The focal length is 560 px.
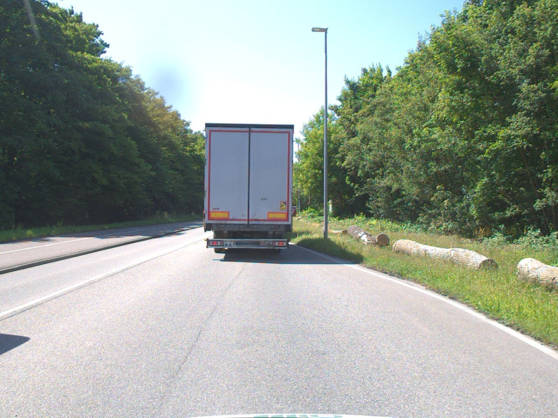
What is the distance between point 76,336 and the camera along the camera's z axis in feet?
22.0

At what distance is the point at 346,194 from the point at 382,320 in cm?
5369

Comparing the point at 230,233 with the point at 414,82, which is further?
the point at 414,82

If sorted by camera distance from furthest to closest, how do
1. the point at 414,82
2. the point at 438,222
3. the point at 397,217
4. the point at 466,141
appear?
1. the point at 397,217
2. the point at 414,82
3. the point at 438,222
4. the point at 466,141

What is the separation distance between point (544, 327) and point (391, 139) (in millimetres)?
23867

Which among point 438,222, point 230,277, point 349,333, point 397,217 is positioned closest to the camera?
point 349,333

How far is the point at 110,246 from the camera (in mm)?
23290

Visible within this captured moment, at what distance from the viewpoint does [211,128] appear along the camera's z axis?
15.6 metres

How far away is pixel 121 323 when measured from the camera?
7507mm

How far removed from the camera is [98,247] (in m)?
22.5

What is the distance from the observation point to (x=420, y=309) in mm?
8511

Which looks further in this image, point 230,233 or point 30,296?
point 230,233

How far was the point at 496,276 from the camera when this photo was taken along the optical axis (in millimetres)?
10776

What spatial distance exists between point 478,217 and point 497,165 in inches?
107

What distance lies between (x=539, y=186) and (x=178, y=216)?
4943 centimetres

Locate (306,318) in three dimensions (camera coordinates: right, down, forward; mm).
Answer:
(386, 1450, 7837)

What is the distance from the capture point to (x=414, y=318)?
7.86 metres

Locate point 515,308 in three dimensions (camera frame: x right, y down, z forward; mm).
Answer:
(3185, 1281, 7662)

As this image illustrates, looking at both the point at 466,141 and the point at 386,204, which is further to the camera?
the point at 386,204

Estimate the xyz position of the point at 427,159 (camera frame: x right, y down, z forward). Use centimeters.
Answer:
(711, -227, 2714)

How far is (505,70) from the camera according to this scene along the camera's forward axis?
18.7 m

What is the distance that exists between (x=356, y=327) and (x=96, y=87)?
122 feet

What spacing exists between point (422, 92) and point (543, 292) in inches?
847
